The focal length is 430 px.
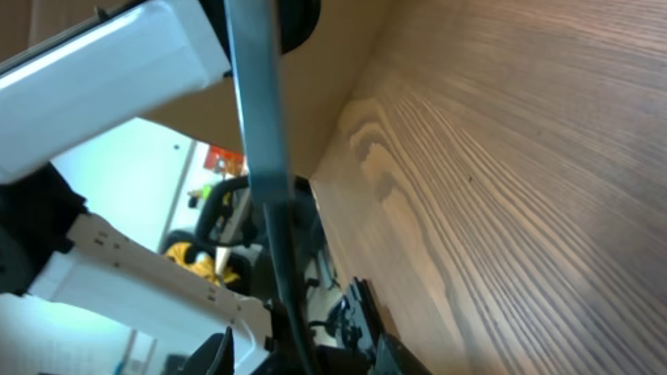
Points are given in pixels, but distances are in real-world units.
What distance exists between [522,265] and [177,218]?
263.7 cm

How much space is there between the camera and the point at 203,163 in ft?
8.624

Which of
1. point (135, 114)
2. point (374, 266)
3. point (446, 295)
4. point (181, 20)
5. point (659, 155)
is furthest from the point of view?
point (374, 266)

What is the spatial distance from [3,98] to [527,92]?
0.415 m

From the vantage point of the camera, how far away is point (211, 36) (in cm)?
24.0

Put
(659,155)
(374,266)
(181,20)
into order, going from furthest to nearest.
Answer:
1. (374,266)
2. (659,155)
3. (181,20)

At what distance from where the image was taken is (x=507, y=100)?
0.433m

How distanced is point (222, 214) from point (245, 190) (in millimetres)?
207

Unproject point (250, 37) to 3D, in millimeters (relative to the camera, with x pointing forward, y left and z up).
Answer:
(63, 12, 22)

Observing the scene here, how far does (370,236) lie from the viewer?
608 millimetres

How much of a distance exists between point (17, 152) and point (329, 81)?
0.646 metres

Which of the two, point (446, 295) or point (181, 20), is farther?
point (446, 295)

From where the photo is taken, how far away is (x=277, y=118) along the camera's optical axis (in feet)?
0.222

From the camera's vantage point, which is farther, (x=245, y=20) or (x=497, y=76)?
(x=497, y=76)

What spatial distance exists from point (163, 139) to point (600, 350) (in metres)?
2.612

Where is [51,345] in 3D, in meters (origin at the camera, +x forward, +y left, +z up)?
(2.830, 1.996, -1.119)

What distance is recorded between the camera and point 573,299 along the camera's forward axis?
1.008 feet

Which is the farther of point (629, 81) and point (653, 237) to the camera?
point (629, 81)

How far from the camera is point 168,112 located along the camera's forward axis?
80.2 centimetres

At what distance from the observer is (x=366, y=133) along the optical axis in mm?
731

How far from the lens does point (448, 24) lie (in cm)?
58.4

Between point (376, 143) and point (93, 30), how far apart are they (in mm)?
492

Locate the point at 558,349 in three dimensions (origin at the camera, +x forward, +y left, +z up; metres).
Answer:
(0.305, -0.157, -0.114)
